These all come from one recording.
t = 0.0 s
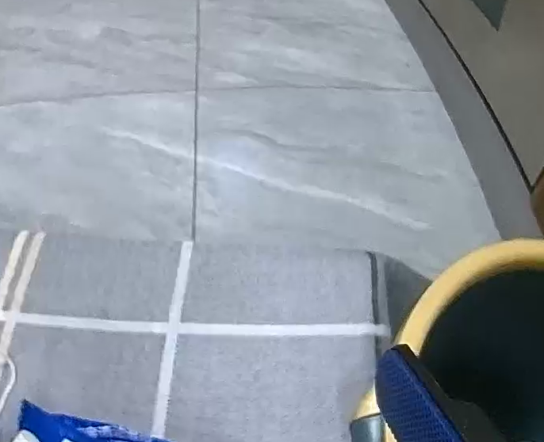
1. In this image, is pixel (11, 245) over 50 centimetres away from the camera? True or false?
false
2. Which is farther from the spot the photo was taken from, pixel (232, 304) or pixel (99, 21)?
pixel (99, 21)
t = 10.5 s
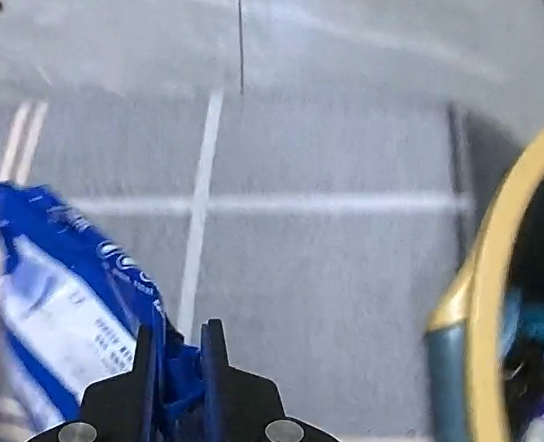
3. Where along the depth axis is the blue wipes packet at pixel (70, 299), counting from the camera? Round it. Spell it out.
sixteen centimetres
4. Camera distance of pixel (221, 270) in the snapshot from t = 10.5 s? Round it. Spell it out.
twenty-four centimetres
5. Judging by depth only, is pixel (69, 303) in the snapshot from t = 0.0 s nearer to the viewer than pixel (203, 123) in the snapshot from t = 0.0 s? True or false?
true
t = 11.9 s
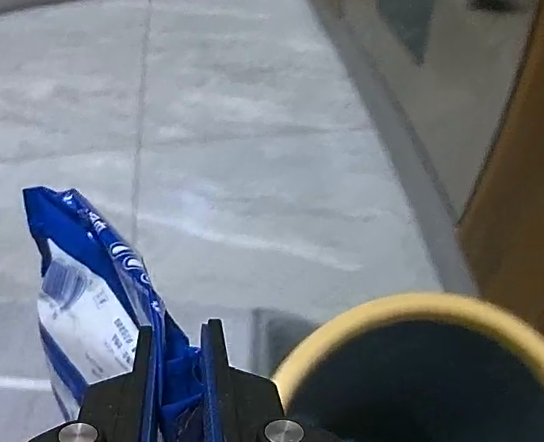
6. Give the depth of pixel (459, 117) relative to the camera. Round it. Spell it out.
fifty-seven centimetres
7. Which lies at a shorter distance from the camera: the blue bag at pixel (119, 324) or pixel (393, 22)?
the blue bag at pixel (119, 324)
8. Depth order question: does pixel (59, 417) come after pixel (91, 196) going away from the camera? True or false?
false
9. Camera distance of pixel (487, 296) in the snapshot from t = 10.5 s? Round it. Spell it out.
nineteen centimetres
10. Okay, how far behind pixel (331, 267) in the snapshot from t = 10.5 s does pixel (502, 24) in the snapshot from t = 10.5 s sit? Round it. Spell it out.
thirty-three centimetres
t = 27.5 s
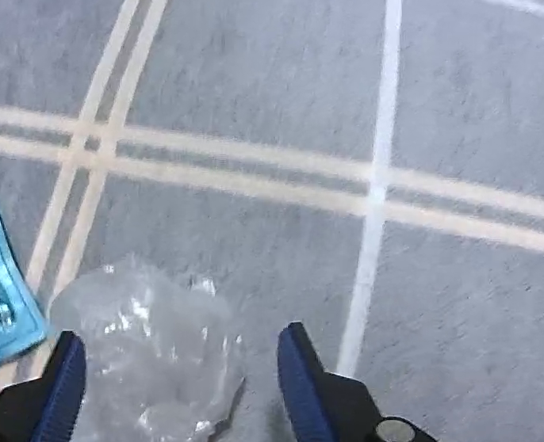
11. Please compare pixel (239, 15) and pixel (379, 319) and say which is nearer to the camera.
pixel (379, 319)
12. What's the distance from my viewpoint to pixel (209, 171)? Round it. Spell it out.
twenty centimetres
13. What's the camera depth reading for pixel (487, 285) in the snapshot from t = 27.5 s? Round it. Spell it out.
eighteen centimetres
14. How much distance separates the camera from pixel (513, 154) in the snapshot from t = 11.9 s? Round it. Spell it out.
forty-six centimetres
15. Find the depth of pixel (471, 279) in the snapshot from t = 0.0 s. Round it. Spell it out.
thirty-one centimetres
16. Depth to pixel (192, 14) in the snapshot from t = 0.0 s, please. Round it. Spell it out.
ninety-nine centimetres
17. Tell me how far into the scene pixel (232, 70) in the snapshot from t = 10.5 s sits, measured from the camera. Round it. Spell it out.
fifty-seven centimetres
